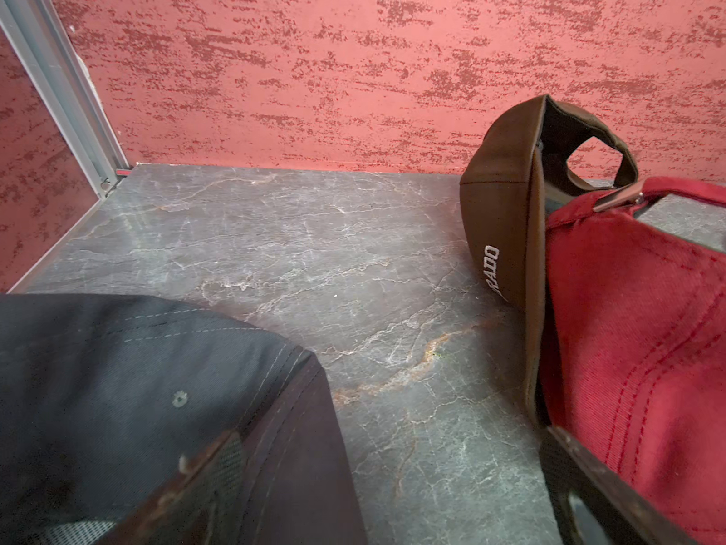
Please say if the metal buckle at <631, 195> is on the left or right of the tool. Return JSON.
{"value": "right"}

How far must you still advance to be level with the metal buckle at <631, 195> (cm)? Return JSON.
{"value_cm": 7.1}

